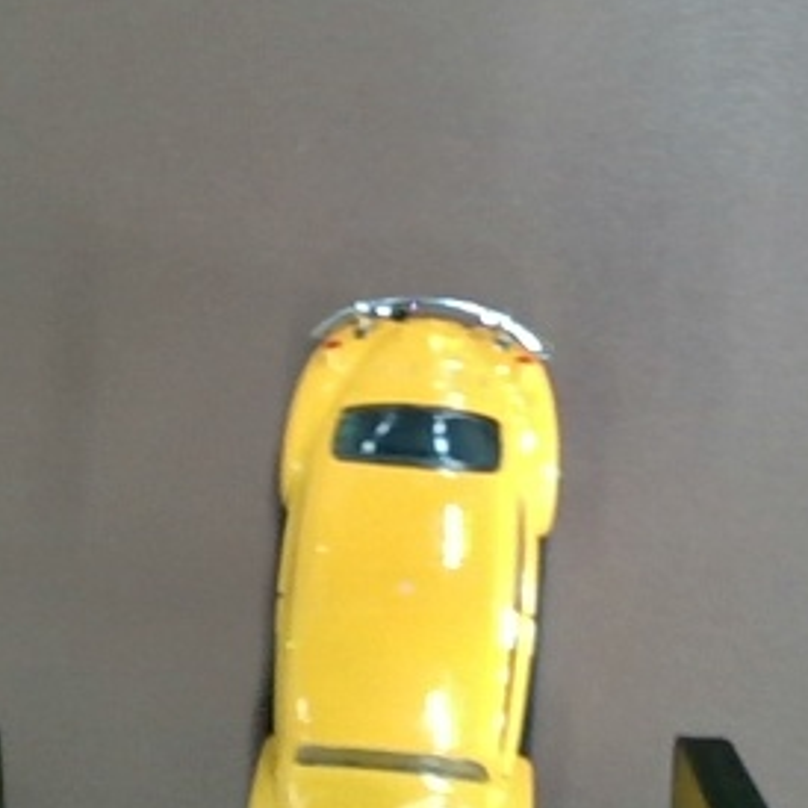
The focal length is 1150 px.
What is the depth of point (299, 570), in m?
0.179
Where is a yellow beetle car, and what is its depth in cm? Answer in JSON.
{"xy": [420, 461], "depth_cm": 17.8}
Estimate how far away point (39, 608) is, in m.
0.208
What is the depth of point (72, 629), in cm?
20.7
